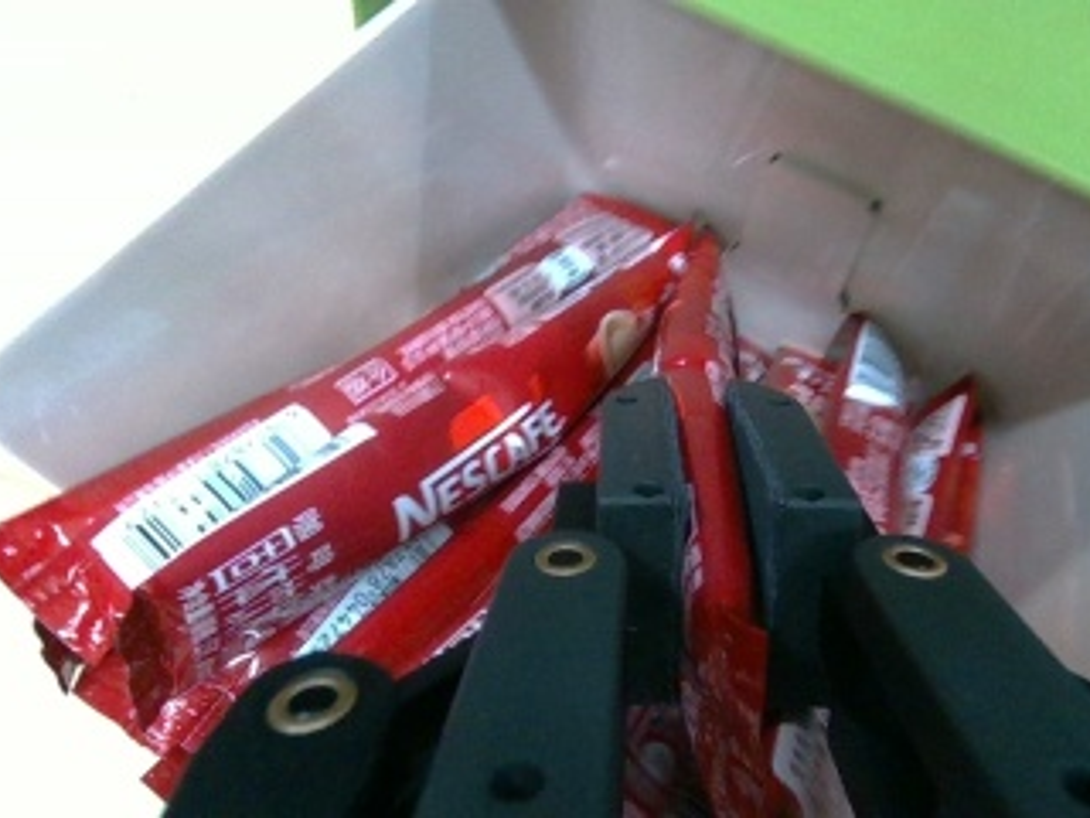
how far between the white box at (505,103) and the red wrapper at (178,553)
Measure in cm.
10.5 cm
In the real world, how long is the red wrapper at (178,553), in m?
0.123 m
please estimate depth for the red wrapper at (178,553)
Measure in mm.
100 mm
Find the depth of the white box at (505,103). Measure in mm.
153 mm
